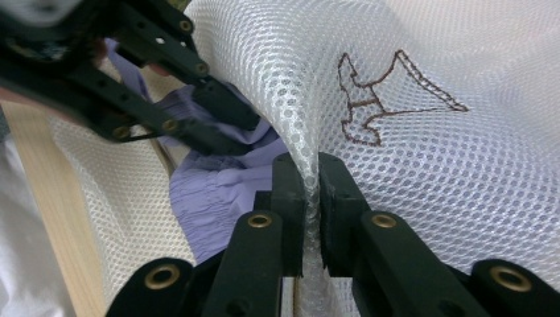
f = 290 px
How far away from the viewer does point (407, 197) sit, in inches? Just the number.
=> 5.1
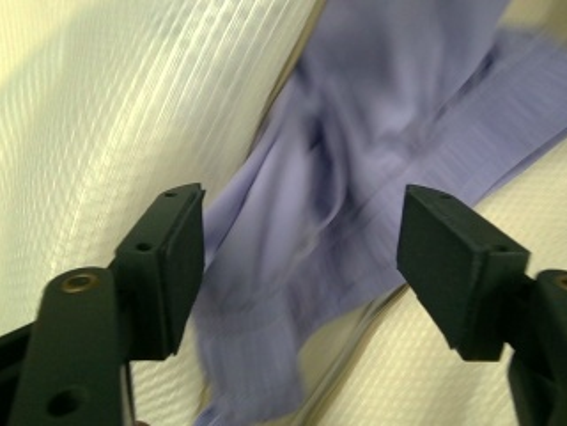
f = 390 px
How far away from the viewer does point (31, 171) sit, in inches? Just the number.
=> 6.1
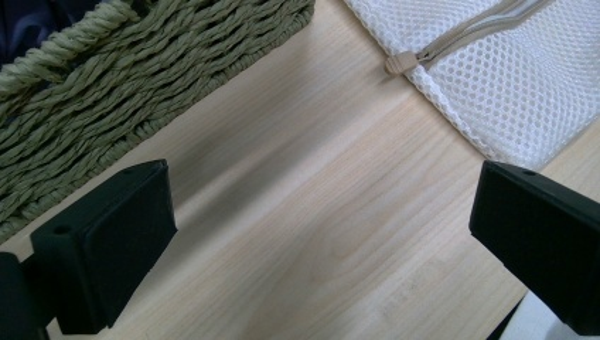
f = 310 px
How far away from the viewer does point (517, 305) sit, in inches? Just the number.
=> 5.8
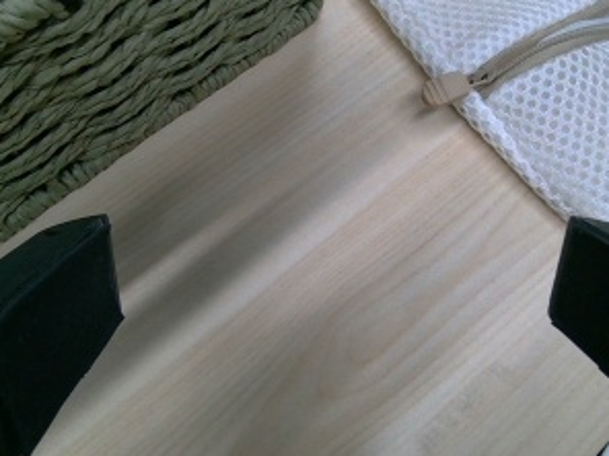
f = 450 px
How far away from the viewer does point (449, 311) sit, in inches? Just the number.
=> 5.9
